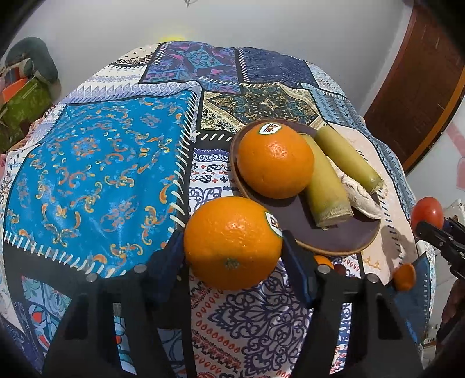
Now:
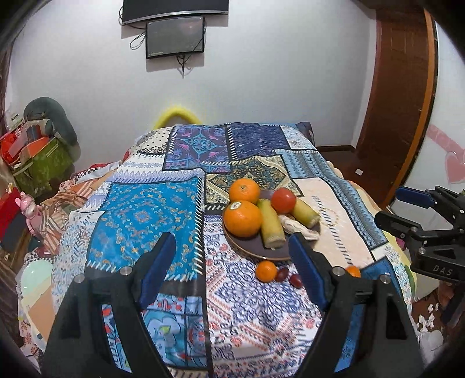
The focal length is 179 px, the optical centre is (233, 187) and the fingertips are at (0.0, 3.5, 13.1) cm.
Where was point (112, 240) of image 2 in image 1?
[32, 193]
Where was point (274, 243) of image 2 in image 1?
[336, 219]
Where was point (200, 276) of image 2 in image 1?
[177, 286]
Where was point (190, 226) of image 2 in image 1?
[165, 166]
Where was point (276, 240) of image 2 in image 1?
[342, 214]
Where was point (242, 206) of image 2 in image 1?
[283, 132]
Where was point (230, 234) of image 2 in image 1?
[247, 188]
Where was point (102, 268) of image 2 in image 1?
[19, 244]
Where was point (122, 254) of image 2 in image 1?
[44, 219]
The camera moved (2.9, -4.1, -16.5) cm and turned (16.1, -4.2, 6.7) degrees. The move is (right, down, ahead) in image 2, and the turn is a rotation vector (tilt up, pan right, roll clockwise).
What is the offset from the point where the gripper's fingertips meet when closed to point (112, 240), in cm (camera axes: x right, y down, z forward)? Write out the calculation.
In image 1: (32, 193)
Lens distortion: too large to triangulate
Depth by eye ≈ 25.9 cm
Right of the camera ≈ -21.7 cm
Down from the camera ≈ 9.6 cm
From the fingertips = (right, down, depth) - fingertips = (-21.7, 9.6, 25.9) - (0.0, 3.5, 13.1) = (-21.7, 6.1, 12.8) cm
If I closed now, would that point be between the fingertips? no
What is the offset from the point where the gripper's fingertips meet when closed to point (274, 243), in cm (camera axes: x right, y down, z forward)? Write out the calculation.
In image 1: (336, 219)
Lens distortion: noticeable, but triangulation still works here
With the camera's turn undone = (336, 219) rotated by (-16.1, 4.2, -6.7) degrees = (371, 263)
Shift in x = 371 - 274 = 97 px
Pixels from centre = 371 - 233 = 138 px
Depth = (focal length × move right - pixels from centre × move ahead) / shift = (179 × 2.9 - 138 × (-16.5)) / 97 = (519.1 - (-2277)) / 97 = 2796.1 / 97 = 28.8 cm
Right of the camera ≈ 7.1 cm
Down from the camera ≈ 9.5 cm
From the fingertips = (right, down, depth) - fingertips = (7.1, 9.5, 28.8) - (0.0, 3.5, 13.1) = (7.1, 6.0, 15.7) cm
If I closed now, would that point be between the fingertips? no
